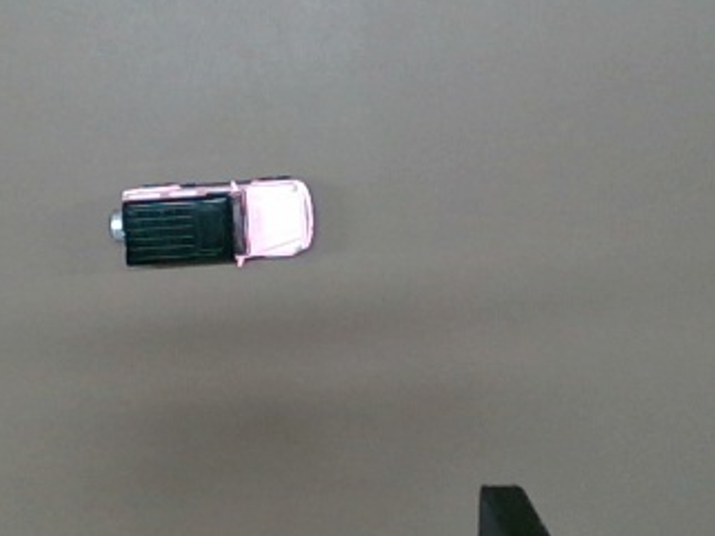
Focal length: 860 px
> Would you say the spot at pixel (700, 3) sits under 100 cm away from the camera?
yes
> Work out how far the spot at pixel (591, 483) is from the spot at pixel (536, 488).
3.9 cm
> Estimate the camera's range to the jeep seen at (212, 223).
54.7 cm
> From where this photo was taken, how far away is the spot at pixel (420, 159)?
59.1 cm
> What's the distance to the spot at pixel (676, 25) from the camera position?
58.6 cm
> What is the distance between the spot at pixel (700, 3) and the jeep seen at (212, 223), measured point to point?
35.9 cm
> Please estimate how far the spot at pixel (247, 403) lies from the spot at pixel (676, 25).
39.2 cm
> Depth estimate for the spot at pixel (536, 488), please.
64.0 cm
